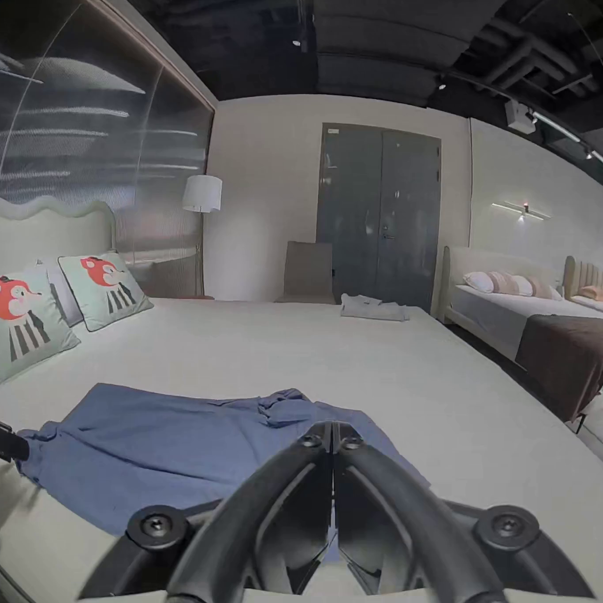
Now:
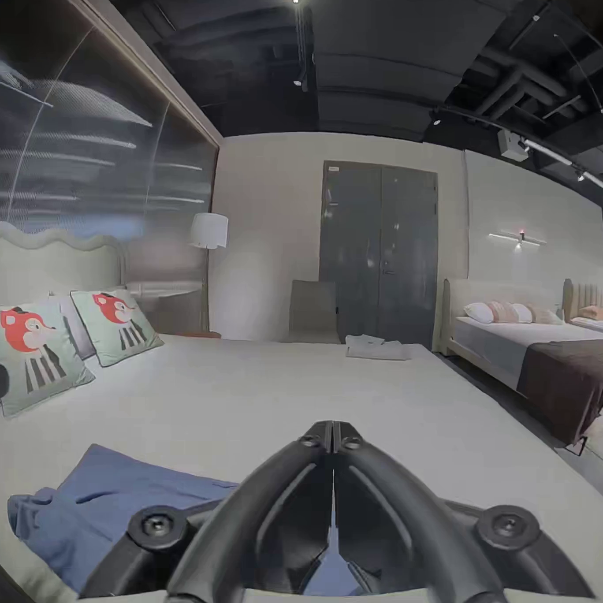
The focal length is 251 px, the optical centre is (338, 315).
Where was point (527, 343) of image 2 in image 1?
[527, 314]
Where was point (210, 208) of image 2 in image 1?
[204, 172]
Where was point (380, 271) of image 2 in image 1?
[379, 237]
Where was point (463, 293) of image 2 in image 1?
[463, 261]
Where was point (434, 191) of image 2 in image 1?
[437, 157]
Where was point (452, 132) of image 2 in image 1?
[458, 99]
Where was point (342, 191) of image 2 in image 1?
[341, 155]
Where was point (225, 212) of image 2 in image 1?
[219, 174]
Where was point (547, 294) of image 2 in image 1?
[548, 269]
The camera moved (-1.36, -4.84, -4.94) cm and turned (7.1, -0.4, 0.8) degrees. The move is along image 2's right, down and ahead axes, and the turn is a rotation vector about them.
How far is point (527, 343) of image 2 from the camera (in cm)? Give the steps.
Match in image 1: (527, 314)
Lens distortion: too large to triangulate
Depth ≈ 150.3 cm
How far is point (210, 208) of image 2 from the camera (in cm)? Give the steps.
Match in image 1: (204, 172)
Lens distortion: too large to triangulate
Depth ≈ 268.5 cm
